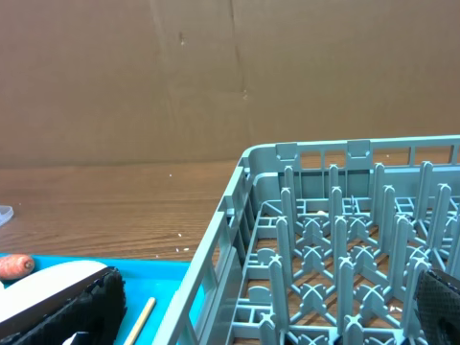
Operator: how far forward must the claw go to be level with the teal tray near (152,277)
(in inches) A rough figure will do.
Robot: Around 8in forward.
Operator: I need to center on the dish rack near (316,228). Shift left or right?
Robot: I'm going with right.
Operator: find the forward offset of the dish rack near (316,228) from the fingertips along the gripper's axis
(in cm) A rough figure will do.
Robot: Approx. 24cm.
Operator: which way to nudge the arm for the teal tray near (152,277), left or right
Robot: Left, no doubt.
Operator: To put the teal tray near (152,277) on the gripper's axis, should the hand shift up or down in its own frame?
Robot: Move down.
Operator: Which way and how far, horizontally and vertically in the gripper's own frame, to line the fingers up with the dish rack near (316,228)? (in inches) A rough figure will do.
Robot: The gripper should go 2in right and 6in down.
